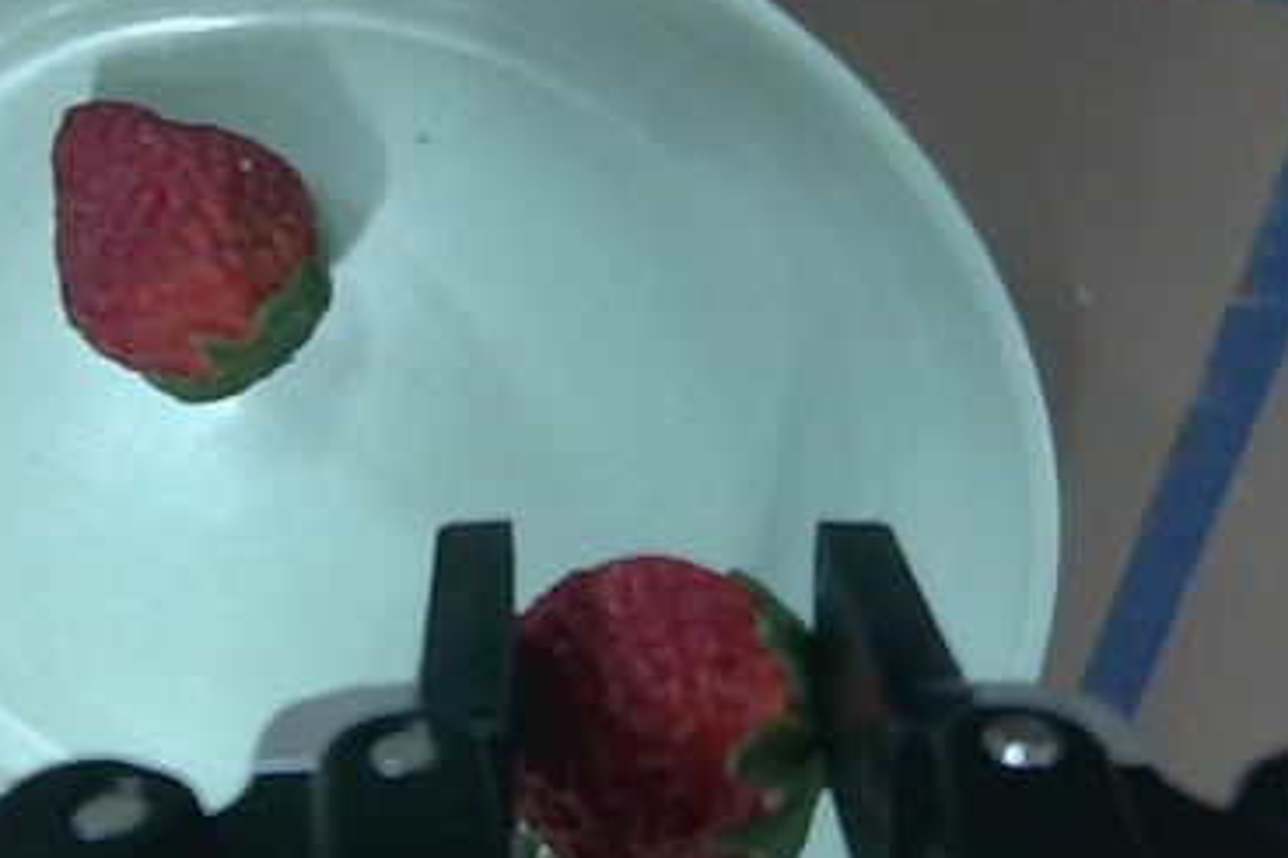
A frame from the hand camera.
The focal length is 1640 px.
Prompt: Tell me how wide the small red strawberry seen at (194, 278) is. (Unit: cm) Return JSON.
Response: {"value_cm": 3.1}

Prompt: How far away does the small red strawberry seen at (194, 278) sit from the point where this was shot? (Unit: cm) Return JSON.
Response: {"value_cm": 19.2}

